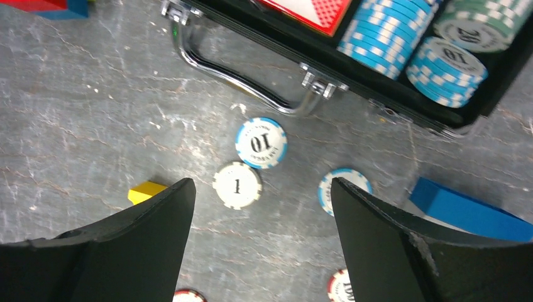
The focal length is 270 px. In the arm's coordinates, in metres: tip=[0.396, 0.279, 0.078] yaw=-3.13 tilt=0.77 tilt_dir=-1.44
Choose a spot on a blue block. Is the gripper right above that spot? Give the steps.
Blue block: at (468, 204)
Spot straight below the gripper: (273, 163)
Gap right in the picture ≈ 0.127 m
Gap up in the picture ≈ -0.019 m
Picture right, in the arm's axes = (cos(yaw), sin(yaw)) = (cos(-3.13), sin(-3.13)) = (-1.000, -0.012)
Picture up, in the arm's axes = (-sin(yaw), cos(yaw)) = (0.012, -1.000)
Move = gap right × picture right + gap up × picture up = 0.127 × (-1.000, -0.012) + (-0.019) × (0.012, -1.000) = (-0.127, 0.017) m
Goal = tip + move = (0.396, 0.279) + (-0.127, 0.017) = (0.269, 0.296) m
Length of the move = √((-0.127)² + 0.017²) = 0.128 m
Lined up (within 0.02 m)? 0.128 ≥ 0.02, so no
